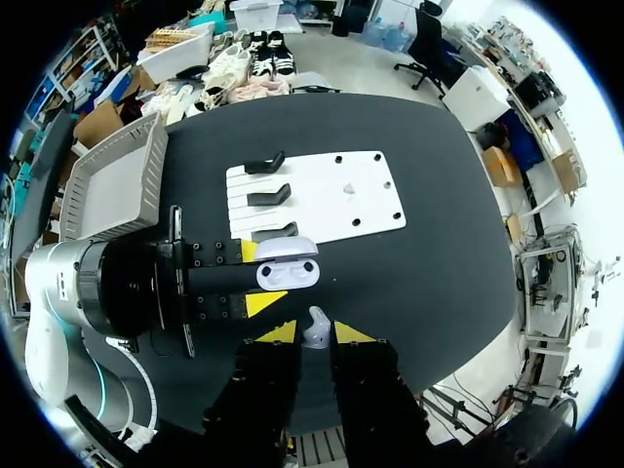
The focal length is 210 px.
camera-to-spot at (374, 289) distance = 329mm
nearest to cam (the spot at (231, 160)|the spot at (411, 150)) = the spot at (231, 160)
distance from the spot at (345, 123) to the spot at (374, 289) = 338mm
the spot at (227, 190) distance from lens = 317mm
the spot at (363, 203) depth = 343mm
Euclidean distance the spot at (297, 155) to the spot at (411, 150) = 256mm
